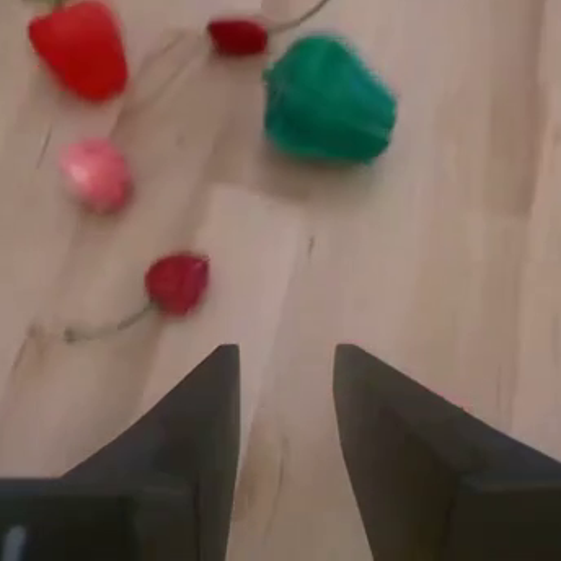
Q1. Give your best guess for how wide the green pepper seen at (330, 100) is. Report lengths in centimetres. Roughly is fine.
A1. 5 cm

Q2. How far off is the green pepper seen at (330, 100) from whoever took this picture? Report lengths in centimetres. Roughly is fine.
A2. 20 cm

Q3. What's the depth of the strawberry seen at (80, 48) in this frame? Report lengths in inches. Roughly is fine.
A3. 9 in

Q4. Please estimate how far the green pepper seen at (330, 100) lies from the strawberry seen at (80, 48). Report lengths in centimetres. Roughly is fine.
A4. 11 cm

